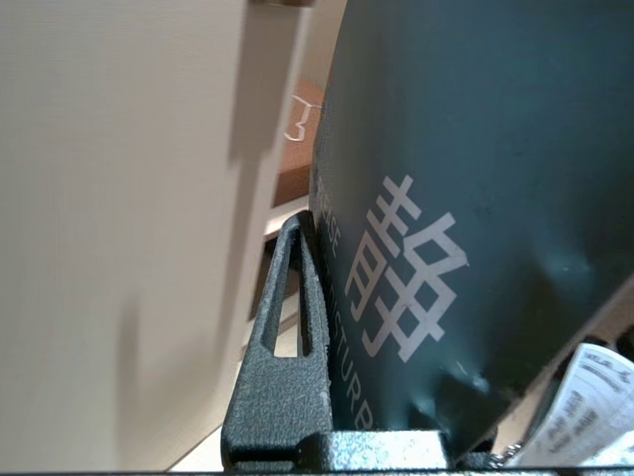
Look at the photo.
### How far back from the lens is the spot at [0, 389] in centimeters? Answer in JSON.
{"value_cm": 39.6}

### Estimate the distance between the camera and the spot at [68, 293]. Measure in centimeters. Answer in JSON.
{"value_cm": 40.2}

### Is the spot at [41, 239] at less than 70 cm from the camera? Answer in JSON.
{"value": true}

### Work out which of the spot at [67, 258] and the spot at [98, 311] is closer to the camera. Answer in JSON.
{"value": "spot at [67, 258]"}

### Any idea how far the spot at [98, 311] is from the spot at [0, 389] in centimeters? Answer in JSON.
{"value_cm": 11.2}

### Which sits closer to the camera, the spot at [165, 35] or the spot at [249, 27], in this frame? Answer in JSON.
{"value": "spot at [165, 35]"}

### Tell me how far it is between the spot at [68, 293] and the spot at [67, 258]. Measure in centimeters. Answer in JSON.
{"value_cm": 4.1}

